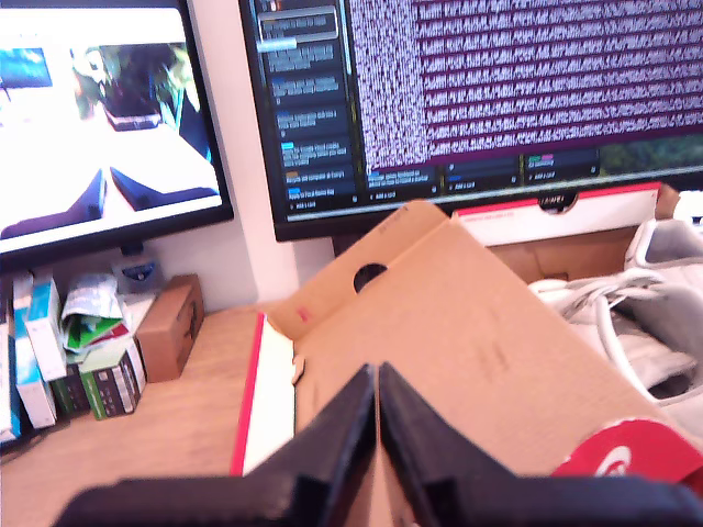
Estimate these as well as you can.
The shoebox at (538,215) lies at a distance from the white shoes at (659,302) of about eighteen centimetres.
Measured from the camera, the shoebox at (538,215) sits behind the white shoes at (659,302) by sixteen centimetres.
Comparing point (568,15) with point (215,104), the object at greater depth is point (215,104).
Point (423,294) and point (143,103) differ in depth, and the closer of them is point (423,294).
